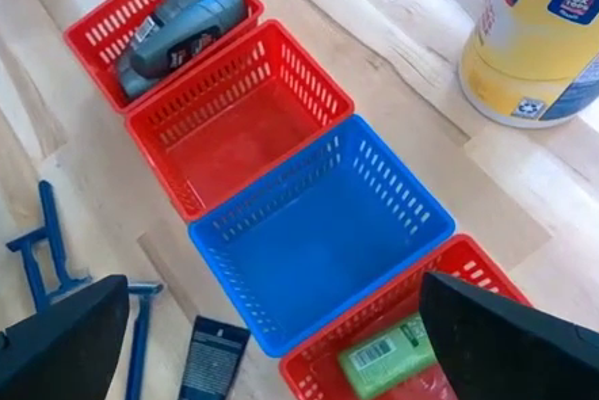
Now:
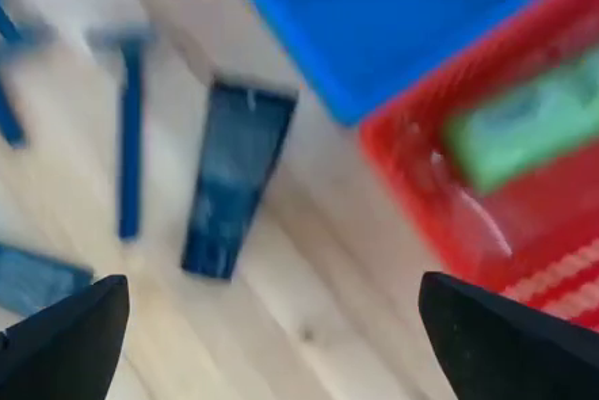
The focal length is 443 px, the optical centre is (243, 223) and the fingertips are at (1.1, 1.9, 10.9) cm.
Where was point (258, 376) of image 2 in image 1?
out of view
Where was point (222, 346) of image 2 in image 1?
out of view
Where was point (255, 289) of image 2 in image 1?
out of view
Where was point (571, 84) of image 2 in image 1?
[404, 335]
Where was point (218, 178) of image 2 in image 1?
[195, 387]
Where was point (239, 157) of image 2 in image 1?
[209, 372]
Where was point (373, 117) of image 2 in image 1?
[291, 353]
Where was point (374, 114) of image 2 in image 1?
[292, 351]
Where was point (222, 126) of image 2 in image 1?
[200, 352]
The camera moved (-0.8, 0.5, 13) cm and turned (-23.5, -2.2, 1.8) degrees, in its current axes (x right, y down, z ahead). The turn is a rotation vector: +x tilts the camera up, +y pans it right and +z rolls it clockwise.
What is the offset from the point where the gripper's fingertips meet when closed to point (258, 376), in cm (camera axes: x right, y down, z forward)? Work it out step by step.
Match in image 1: out of view, so can't triangulate
Estimated depth ~ 23.8 cm
Right of the camera = (x - centre x) * depth / focal length = (258 - 243) * 23.8 / 443 = 0.8 cm
Down from the camera = (y - centre y) * depth / focal length = (376 - 223) * 23.8 / 443 = 8.2 cm
From the fingertips = (right, down, depth) - fingertips = (0.8, 8.2, 23.8) - (1.1, 1.9, 10.9) = (-0.3, 6.3, 12.9) cm
Between the fingers? no
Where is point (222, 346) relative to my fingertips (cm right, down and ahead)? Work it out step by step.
Match in image 1: out of view, so can't triangulate
Estimated depth ~ 24.1 cm
Right of the camera = (x - centre x) * depth / focal length = (222 - 243) * 24.1 / 443 = -1.1 cm
Down from the camera = (y - centre y) * depth / focal length = (346 - 223) * 24.1 / 443 = 6.7 cm
From the fingertips = (right, down, depth) - fingertips = (-1.1, 6.7, 24.1) - (1.1, 1.9, 10.9) = (-2.2, 4.8, 13.2) cm
Between the fingers? no
